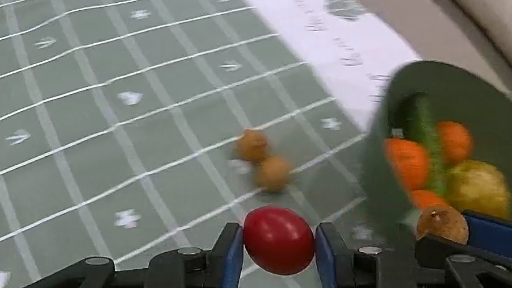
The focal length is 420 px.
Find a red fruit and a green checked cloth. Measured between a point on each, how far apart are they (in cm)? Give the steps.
Red fruit: pixel (278, 248), depth ≈ 13.7 cm
Green checked cloth: pixel (55, 72), depth ≈ 31.6 cm
Offset in the image plane ≈ 21.0 cm
Depth offset = 31.6 − 13.7 = 17.9 cm
Distance = √(offset in the image plane² + depth offset²) = √(21.0² + 17.9²) = 27.6 cm
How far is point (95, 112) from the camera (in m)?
0.307
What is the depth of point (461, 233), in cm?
17.5
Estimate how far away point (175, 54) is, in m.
0.371
